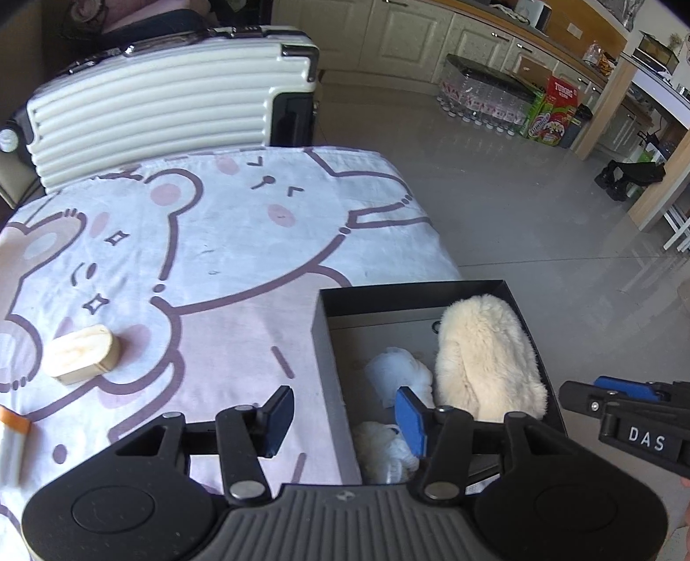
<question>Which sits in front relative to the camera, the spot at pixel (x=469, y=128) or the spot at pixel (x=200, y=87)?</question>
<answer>The spot at pixel (x=200, y=87)</answer>
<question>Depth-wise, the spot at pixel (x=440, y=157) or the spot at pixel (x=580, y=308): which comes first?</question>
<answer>The spot at pixel (x=580, y=308)</answer>
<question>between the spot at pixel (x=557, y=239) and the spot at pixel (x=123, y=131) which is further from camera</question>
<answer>The spot at pixel (x=557, y=239)</answer>
